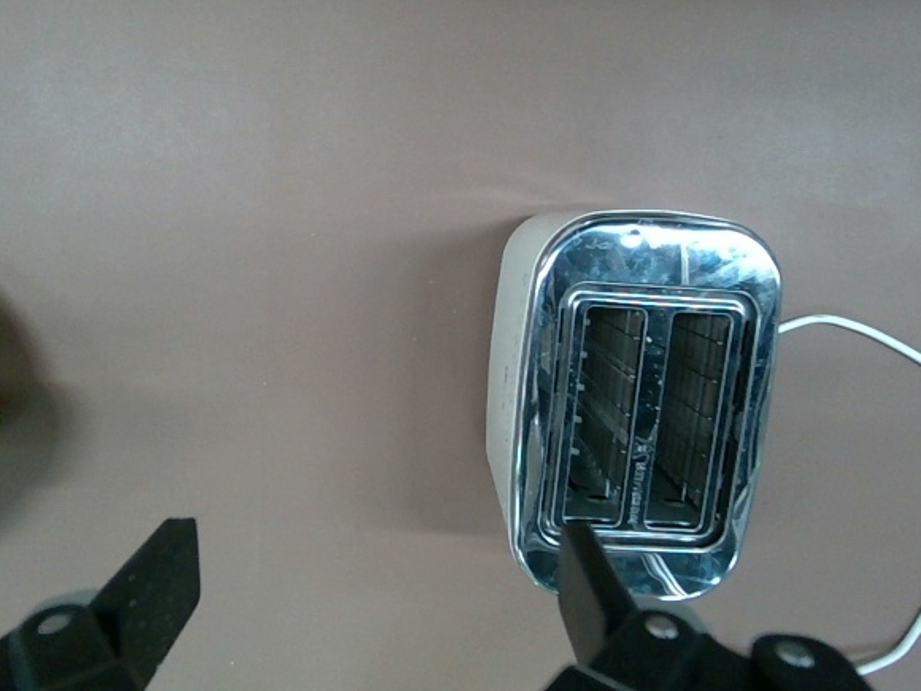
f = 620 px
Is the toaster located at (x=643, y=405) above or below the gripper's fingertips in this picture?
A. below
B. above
B
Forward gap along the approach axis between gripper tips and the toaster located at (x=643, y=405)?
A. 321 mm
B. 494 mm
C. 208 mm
C
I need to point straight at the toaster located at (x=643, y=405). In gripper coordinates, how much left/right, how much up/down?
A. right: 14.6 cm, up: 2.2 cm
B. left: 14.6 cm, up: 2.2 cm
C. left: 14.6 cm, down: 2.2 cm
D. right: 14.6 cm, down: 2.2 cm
D
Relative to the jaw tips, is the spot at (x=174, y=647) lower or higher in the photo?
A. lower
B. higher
A
